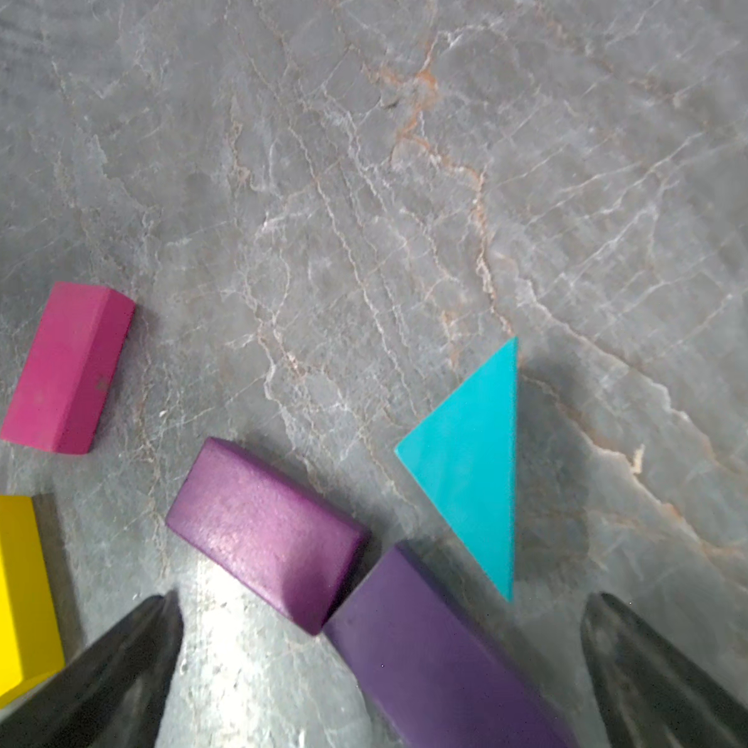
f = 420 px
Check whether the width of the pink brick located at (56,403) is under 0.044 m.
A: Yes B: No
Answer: A
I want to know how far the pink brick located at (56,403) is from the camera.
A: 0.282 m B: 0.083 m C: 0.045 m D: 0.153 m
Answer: D
